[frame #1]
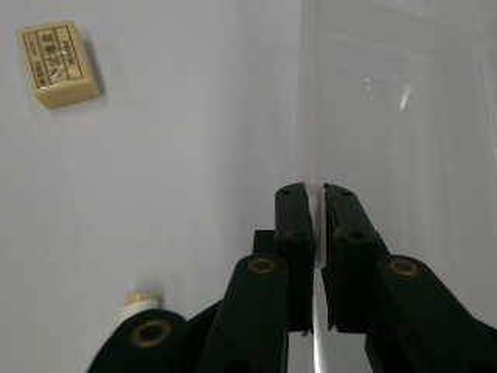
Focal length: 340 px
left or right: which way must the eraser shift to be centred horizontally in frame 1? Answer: right
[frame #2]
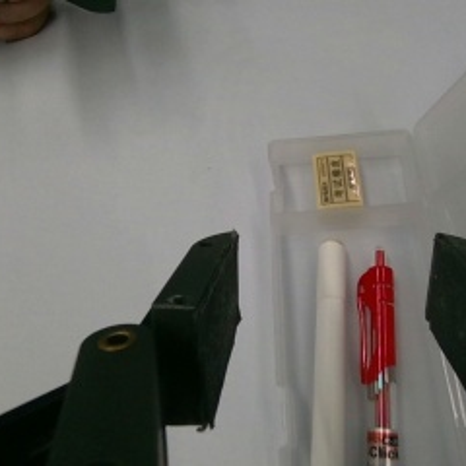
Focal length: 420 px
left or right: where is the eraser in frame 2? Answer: right
